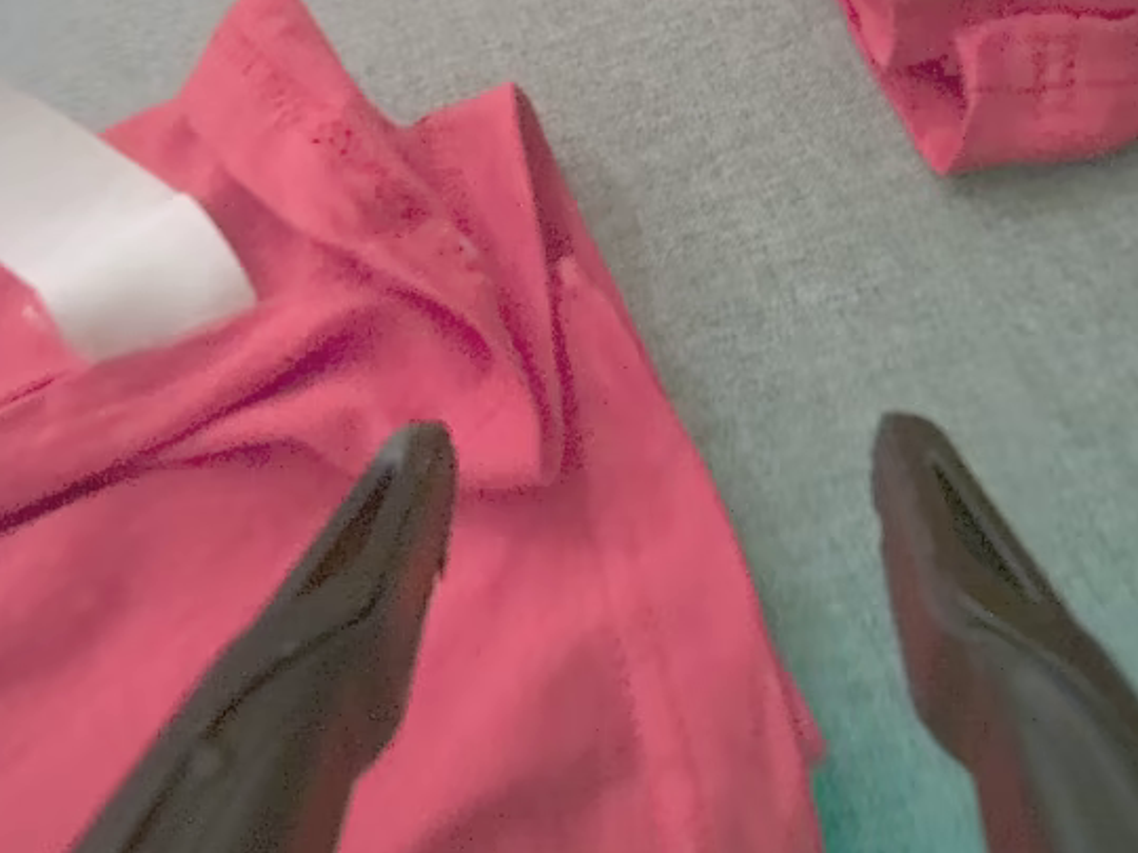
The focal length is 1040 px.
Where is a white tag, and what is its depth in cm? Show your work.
Position in the image: (60, 207)
Edge pixels: (29, 287), (143, 168)
Apparent size = √((143 − 29)² + (287 − 168)²) = 165 px
Real size ≈ 2.4 cm
Distance from the camera = focal length × real size / apparent size = 1040 × 2.4 / 165 = 15.1 cm
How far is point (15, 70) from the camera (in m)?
0.27
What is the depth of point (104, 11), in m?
0.27
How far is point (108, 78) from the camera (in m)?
0.24
